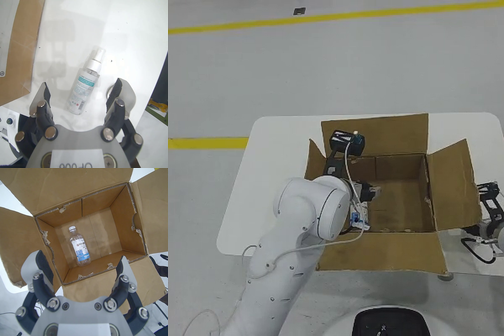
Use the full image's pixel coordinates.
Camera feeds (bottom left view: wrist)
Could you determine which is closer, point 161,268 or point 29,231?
point 29,231

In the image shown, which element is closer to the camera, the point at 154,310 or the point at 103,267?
the point at 103,267

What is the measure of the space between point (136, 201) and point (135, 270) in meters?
0.21

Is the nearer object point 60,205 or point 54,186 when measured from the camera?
point 54,186

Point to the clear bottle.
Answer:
[79,247]

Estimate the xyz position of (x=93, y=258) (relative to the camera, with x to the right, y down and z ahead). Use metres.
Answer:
(0.048, 0.030, 0.391)

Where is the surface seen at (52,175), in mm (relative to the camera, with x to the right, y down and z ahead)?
(-67, -163, 149)

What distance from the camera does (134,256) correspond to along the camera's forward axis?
0.27 m

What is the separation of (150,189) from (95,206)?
7.02 inches

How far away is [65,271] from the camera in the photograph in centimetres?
31.8

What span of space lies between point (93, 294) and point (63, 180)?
0.999ft

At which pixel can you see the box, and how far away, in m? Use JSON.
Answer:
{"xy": [123, 215], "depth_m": 0.288}

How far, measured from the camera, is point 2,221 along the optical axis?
0.13 metres

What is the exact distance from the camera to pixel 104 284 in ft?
0.75

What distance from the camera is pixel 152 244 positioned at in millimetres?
229

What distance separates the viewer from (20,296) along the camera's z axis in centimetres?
103.3

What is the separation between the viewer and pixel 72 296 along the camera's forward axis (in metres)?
0.23

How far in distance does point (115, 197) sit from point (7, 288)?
71.9 cm

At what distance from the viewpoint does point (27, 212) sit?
1.179 ft
